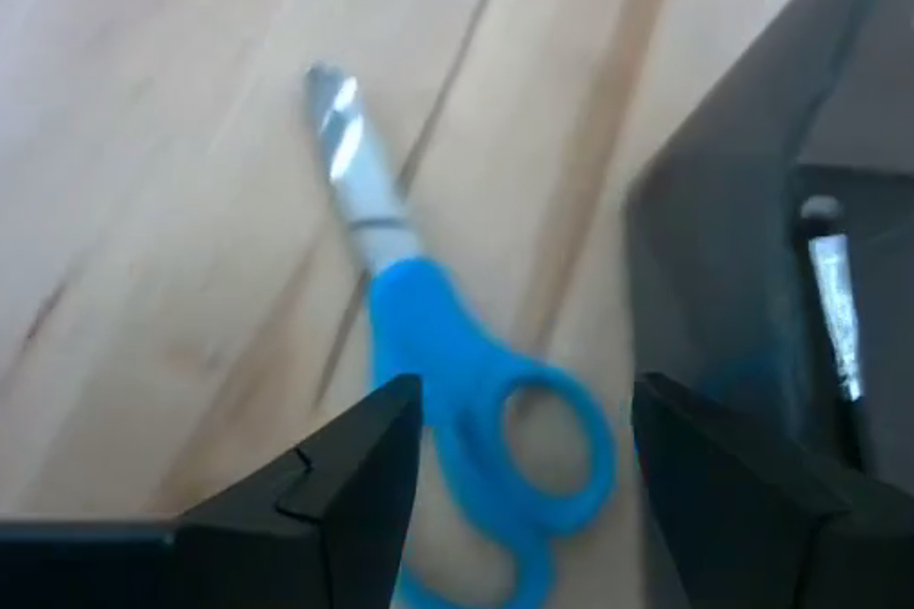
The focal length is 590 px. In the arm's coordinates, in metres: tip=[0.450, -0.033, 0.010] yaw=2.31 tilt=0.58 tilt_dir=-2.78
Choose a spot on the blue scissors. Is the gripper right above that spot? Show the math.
Blue scissors: at (431, 342)
Where the gripper would land: (503, 397)
Error right in the image: about -0.017 m
Error up in the image: about 0.011 m
Image right, in the arm's axes = (cos(yaw), sin(yaw)) = (cos(2.31), sin(2.31)) = (-0.674, 0.739)
Image up, in the arm's axes = (-sin(yaw), cos(yaw)) = (-0.739, -0.674)
Move = error right * image right + error up * image up = -0.017 * (-0.674, 0.739) + 0.011 * (-0.739, -0.674) = (0.003, -0.020) m
New position = tip + move = (0.450, -0.033) + (0.003, -0.020) = (0.453, -0.053) m
Distance to move = sqrt(0.003^2 + (-0.020)^2) = 0.02022 m
Lined up (within 0.02 m)? 0.02022 >= 0.02, so no
